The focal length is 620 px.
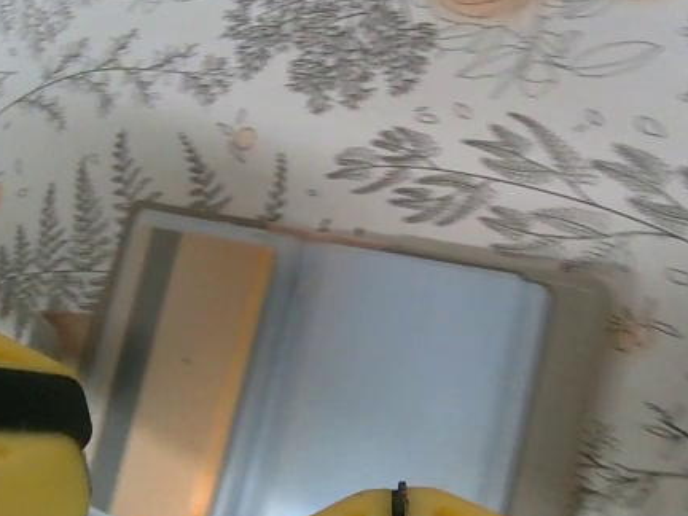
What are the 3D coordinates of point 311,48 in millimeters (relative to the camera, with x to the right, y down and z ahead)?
(-10, -65, 197)

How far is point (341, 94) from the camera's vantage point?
18.8 centimetres

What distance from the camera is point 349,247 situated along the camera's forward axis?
0.164 m

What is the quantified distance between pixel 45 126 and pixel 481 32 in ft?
0.575

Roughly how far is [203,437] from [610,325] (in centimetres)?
11.0

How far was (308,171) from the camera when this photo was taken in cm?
18.7

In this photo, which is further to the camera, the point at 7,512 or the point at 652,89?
the point at 652,89

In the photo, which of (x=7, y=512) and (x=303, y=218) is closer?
(x=7, y=512)

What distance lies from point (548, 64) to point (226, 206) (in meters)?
0.104

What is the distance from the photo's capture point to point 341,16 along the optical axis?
0.194 meters

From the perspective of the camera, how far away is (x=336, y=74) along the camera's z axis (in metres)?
0.190

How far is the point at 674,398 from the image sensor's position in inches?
5.03

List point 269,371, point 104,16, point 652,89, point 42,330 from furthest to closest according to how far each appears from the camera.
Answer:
point 104,16 > point 42,330 > point 269,371 > point 652,89

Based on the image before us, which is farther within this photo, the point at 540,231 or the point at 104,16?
the point at 104,16

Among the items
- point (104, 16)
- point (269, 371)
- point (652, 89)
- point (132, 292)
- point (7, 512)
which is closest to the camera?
point (7, 512)

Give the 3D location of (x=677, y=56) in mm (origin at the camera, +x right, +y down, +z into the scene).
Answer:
(79, -48, 143)

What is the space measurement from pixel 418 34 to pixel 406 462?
11.8cm

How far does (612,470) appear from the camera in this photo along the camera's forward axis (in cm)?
13.0

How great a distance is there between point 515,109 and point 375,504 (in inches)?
4.45

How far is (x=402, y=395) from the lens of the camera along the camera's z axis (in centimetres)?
15.0

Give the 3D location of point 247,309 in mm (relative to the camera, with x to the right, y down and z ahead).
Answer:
(-26, 14, 174)

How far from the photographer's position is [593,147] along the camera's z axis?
0.486 ft

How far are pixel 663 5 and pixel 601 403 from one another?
0.097 metres
